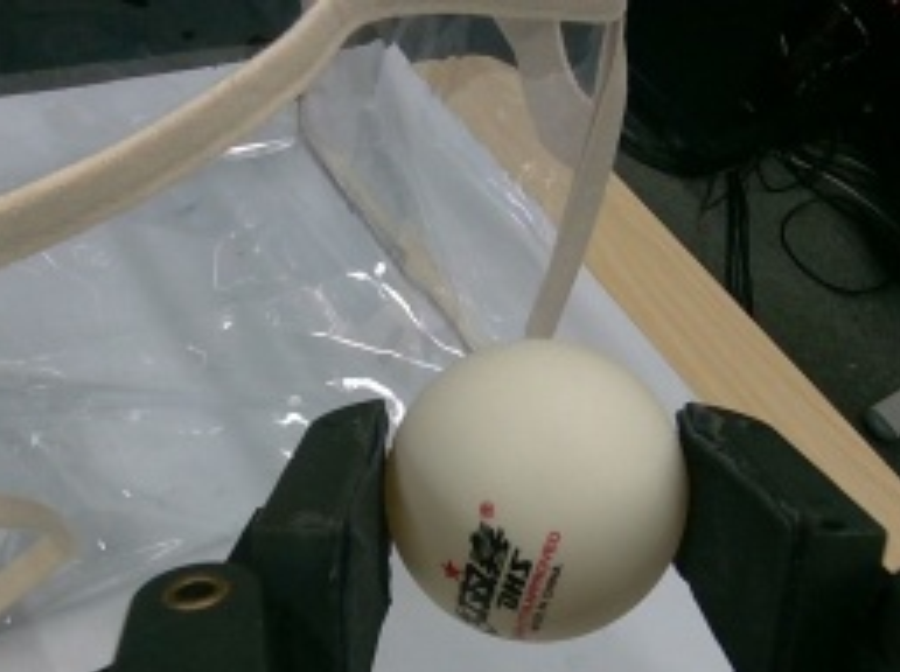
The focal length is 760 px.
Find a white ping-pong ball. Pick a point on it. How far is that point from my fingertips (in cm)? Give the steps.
Where the fingertips would meet: at (531, 463), depth: about 11.2 cm
White ping-pong ball: at (537, 481), depth: about 7.3 cm
Forward = object depth - fingertip depth = 7.3 - 11.2 = -3.9 cm
Right of the fingertips: about -0.3 cm
Down from the fingertips: about -0.1 cm
Distance = sqrt(forward^2 + right^2 + down^2) = sqrt((-3.9)^2 + (-0.3)^2 + (-0.1)^2) = 3.9 cm
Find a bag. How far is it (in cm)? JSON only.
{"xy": [92, 271], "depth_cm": 34.1}
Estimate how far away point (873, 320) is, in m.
1.49
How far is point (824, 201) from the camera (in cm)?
167.6
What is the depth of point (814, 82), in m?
1.71
